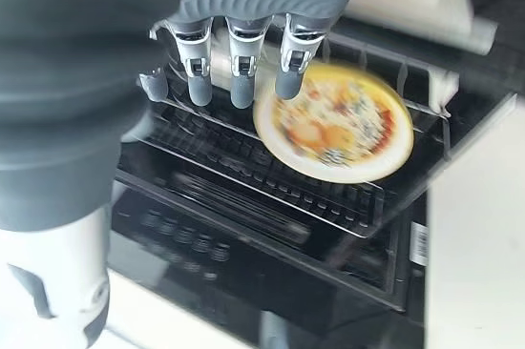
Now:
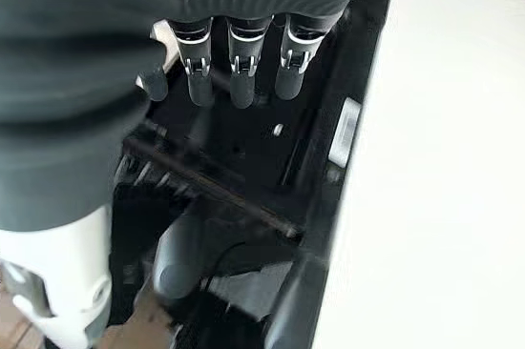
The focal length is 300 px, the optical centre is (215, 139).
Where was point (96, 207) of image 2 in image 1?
on the gripper
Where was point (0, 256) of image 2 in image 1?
on the gripper
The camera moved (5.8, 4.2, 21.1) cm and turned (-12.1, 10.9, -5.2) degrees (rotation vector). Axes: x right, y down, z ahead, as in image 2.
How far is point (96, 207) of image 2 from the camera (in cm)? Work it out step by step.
In image 1: it moves with the camera, so can't triangulate
Estimated depth ~ 6.8 cm
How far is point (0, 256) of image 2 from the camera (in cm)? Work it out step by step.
In image 1: it moves with the camera, so can't triangulate
Estimated depth ~ 6.5 cm
